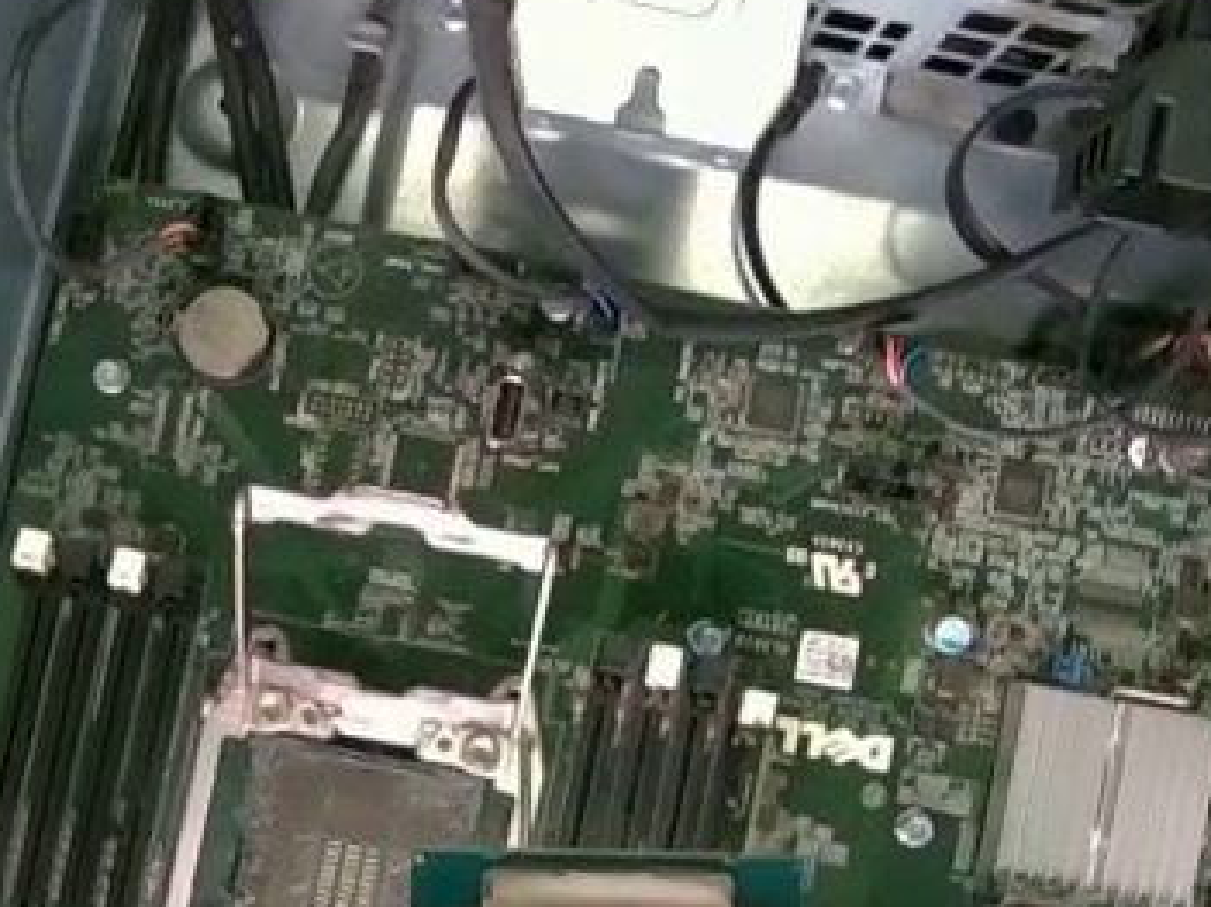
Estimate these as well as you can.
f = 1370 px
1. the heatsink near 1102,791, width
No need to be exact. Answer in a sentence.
From the image, the width of the heatsink near 1102,791 is estimated at 5 cm.
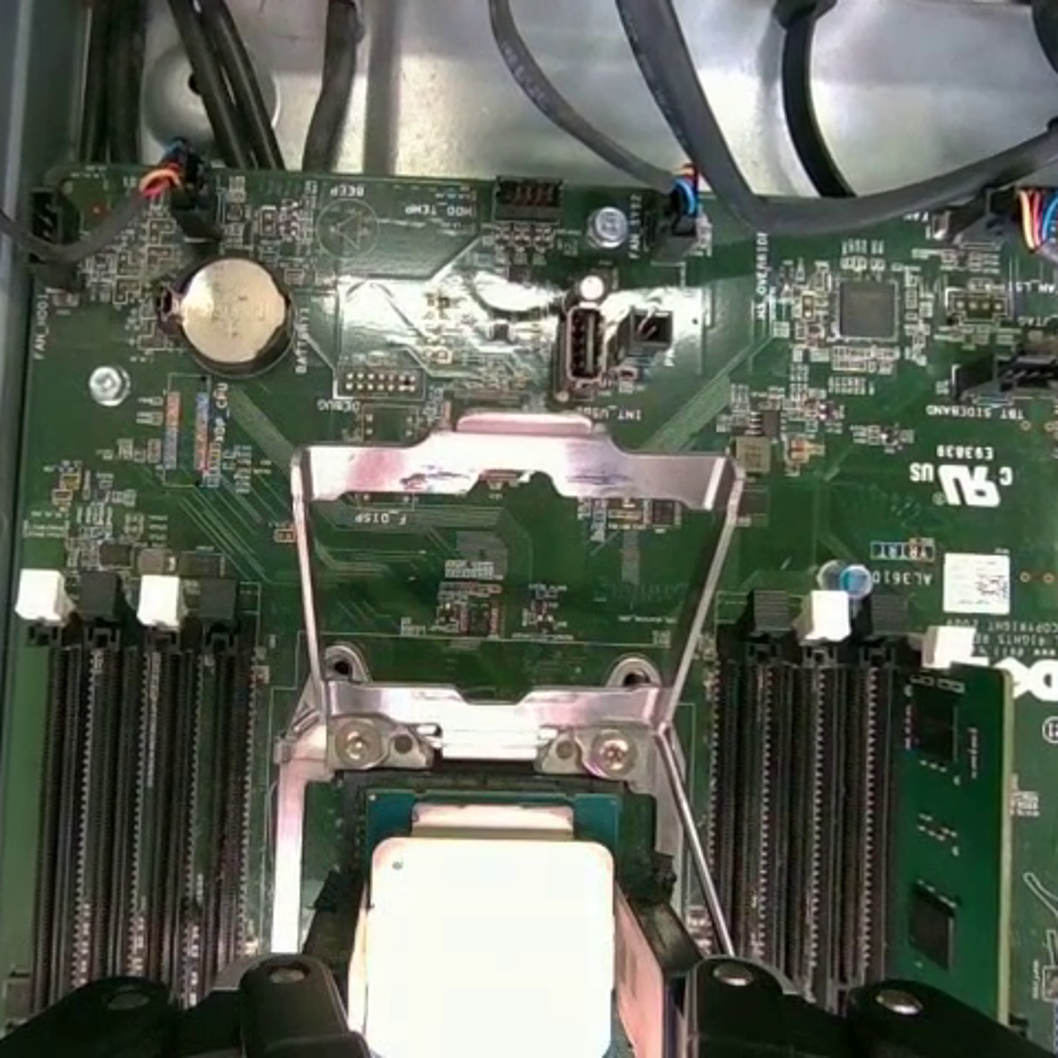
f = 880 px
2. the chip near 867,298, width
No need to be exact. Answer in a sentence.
From the image, the width of the chip near 867,298 is estimated at 1 cm.
